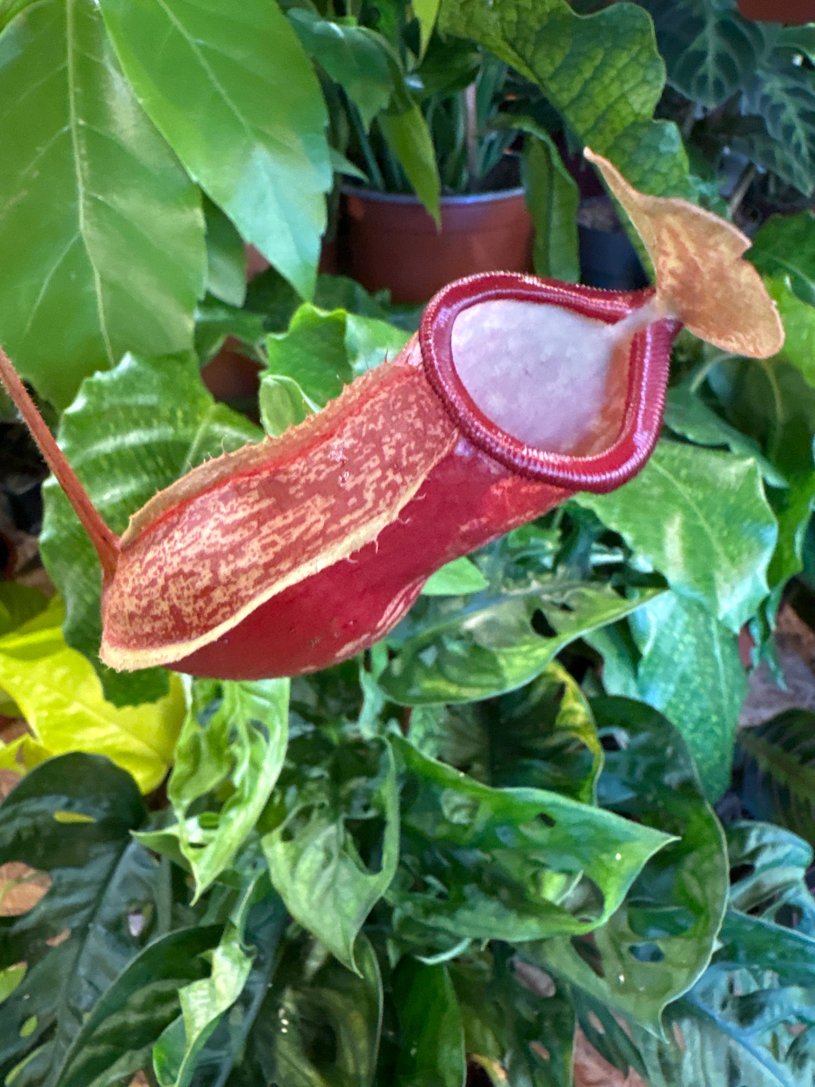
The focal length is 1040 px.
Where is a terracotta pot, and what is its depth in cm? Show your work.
Position in the image: (428, 249)
Endpoints: (348, 247), (532, 231)
Size in pixels = sqrt((532 - 348)^2 + (247 - 231)^2) = 185 px
Real size ≈ 11.5 cm
Depth = focal length * real size / size in pixels = 1040 * 11.5 / 185 = 64.6 cm
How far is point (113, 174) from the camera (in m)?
0.433
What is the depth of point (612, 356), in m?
0.340
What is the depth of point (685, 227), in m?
0.309
